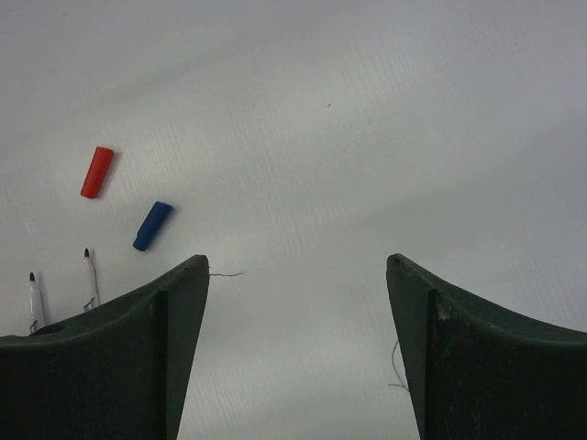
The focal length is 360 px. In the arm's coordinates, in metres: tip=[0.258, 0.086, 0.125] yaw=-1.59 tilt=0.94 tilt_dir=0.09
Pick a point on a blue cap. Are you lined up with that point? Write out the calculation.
Blue cap: at (161, 210)
Spot straight below the gripper: (323, 252)
Offset right in the image ≈ -0.120 m
Offset up in the image ≈ 0.032 m
Image right, in the arm's axes = (cos(yaw), sin(yaw)) = (cos(-1.59), sin(-1.59)) = (-0.019, -1.000)
Image up, in the arm's axes = (-sin(yaw), cos(yaw)) = (1.000, -0.019)
Move = offset right × image right + offset up × image up = -0.120 × (-0.019, -1.000) + 0.032 × (1.000, -0.019) = (0.034, 0.119) m
New position = tip + move = (0.258, 0.086) + (0.034, 0.119) = (0.292, 0.205) m
Length of the move = √(0.034² + 0.119²) = 0.124 m
Lined up (within 0.02 m)? 0.124 ≥ 0.02, so no
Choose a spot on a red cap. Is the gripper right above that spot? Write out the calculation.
Red cap: at (103, 155)
Spot straight below the gripper: (323, 252)
Offset right in the image ≈ -0.166 m
Offset up in the image ≈ 0.075 m
Image right, in the arm's axes = (cos(yaw), sin(yaw)) = (cos(-1.59), sin(-1.59)) = (-0.019, -1.000)
Image up, in the arm's axes = (-sin(yaw), cos(yaw)) = (1.000, -0.019)
Move = offset right × image right + offset up × image up = -0.166 × (-0.019, -1.000) + 0.075 × (1.000, -0.019) = (0.078, 0.165) m
New position = tip + move = (0.258, 0.086) + (0.078, 0.165) = (0.336, 0.251) m
Length of the move = √(0.078² + 0.165²) = 0.183 m
Lined up (within 0.02 m)? 0.183 ≥ 0.02, so no
